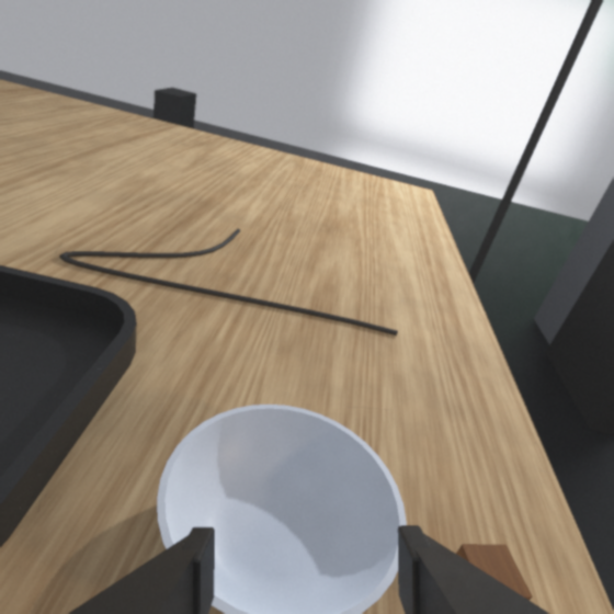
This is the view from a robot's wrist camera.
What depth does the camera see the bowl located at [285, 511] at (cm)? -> 21.6
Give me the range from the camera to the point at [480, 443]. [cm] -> 29.3
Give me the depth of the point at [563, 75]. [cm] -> 185.3
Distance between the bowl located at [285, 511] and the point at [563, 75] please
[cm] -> 221.4
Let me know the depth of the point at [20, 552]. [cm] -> 18.0
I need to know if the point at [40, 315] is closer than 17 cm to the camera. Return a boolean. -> false
